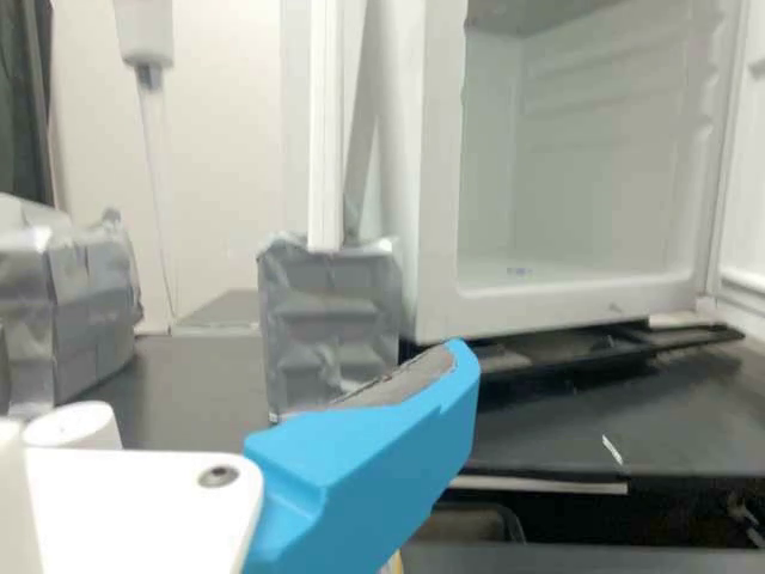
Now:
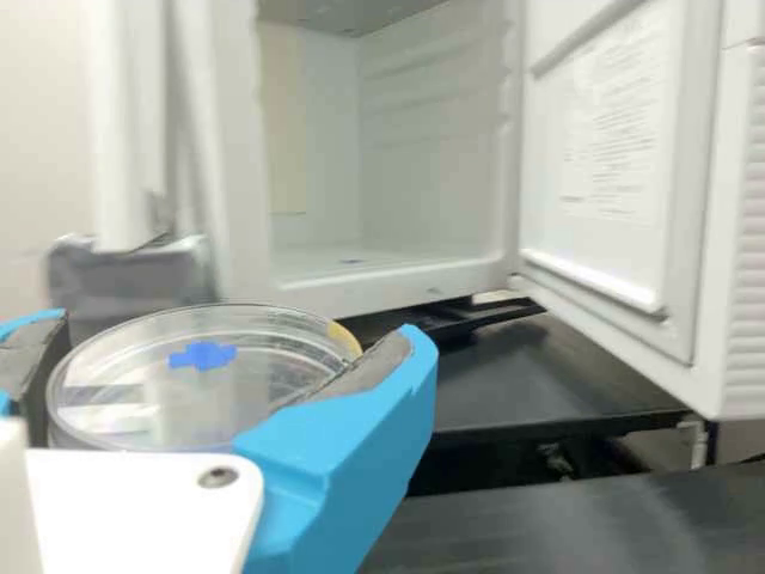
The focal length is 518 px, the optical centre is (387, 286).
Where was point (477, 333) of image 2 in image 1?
[660, 358]
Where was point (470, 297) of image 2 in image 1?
[648, 318]
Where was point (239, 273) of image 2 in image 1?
[427, 277]
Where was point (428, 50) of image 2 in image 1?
[611, 48]
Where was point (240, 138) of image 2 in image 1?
[441, 140]
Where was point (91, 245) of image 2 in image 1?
[306, 243]
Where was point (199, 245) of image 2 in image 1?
[396, 247]
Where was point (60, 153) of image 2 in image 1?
[217, 153]
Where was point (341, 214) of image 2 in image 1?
[490, 220]
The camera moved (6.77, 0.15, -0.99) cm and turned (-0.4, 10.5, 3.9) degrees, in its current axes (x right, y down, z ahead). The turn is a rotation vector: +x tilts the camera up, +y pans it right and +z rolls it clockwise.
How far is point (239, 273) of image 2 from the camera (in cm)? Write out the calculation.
Match in image 1: (427, 277)
Lens distortion: small
Corrected for the turn = (427, 277) rotated by (0.4, -10.5, -3.9) degrees = (331, 274)
Shift in x = 331 - 239 = 92 px
Pixels from centre = 331 - 387 = -56 px
Depth = (focal length × move right - pixels from centre × move ahead) / shift = (518 × 6.77 - (-56) × (-0.99)) / 92 = (3506.86 - 55.44) / 92 = 3451.42 / 92 = 37.5 cm
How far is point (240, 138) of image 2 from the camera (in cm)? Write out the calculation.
Match in image 1: (441, 140)
Lens distortion: small
Corrected for the turn = (441, 140) rotated by (0.4, -10.5, -3.9) degrees = (336, 136)
Shift in x = 336 - 240 = 96 px
Pixels from centre = 336 - 387 = -51 px
Depth = (focal length × move right - pixels from centre × move ahead) / shift = (518 × 6.77 - (-51) × (-0.99)) / 96 = (3506.86 - 50.49) / 96 = 3456.37 / 96 = 36.0 cm
